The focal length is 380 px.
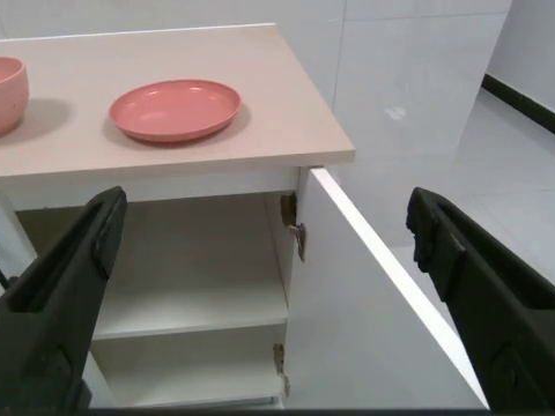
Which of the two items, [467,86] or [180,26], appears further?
[467,86]

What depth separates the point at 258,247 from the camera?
2.582 feet

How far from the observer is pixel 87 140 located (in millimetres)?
439

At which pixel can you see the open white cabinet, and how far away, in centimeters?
(199, 277), 72.2 centimeters

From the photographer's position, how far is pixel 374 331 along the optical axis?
0.358 metres

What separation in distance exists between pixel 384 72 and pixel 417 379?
2.909 ft

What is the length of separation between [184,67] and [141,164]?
315 millimetres

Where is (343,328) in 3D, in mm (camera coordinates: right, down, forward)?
(72, 133, 423)

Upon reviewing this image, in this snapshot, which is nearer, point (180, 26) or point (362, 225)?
point (362, 225)

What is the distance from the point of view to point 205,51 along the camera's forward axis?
2.342ft

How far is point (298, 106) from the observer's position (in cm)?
51.4

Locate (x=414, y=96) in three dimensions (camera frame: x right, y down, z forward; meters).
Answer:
(0.378, -0.311, 1.091)

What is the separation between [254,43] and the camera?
75.4cm

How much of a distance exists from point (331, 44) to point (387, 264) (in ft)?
2.523

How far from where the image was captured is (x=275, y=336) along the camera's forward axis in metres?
0.875

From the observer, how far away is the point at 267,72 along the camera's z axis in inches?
24.44

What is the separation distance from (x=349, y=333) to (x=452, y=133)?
98.3 centimetres

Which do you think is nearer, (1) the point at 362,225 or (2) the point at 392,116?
(1) the point at 362,225
